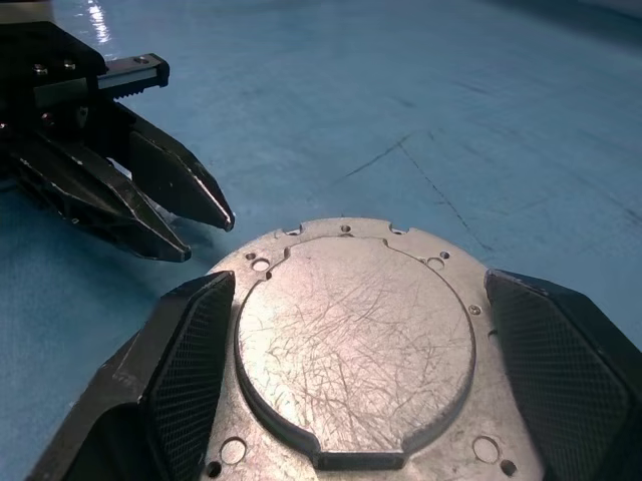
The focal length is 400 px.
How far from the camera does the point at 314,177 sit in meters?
0.210

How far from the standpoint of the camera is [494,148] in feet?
0.769

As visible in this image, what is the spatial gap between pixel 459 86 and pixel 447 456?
0.938ft

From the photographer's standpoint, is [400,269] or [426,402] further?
[400,269]

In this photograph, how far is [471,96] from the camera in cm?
28.6

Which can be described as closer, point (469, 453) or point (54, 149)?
point (469, 453)

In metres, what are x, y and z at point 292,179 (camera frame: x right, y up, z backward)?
(-0.012, 0.032, -0.208)

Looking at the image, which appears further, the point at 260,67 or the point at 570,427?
the point at 260,67

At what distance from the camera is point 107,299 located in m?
0.146

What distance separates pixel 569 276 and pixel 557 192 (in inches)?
2.36

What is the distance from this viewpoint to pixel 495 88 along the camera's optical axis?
297 millimetres

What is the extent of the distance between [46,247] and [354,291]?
138 mm

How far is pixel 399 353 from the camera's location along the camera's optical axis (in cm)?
8.9

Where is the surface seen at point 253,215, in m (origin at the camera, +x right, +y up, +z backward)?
(-0.029, 0.012, -0.187)

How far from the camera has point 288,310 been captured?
99 mm

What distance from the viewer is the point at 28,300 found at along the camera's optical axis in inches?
5.74

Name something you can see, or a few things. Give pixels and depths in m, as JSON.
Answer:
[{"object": "lid", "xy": [352, 342], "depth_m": 0.092}]

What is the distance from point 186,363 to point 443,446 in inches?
2.04
